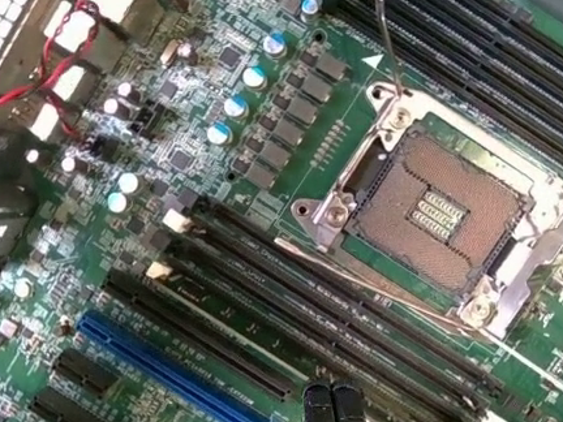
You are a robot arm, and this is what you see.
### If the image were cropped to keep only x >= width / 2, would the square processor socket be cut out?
no

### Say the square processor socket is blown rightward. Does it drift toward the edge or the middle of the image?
the edge

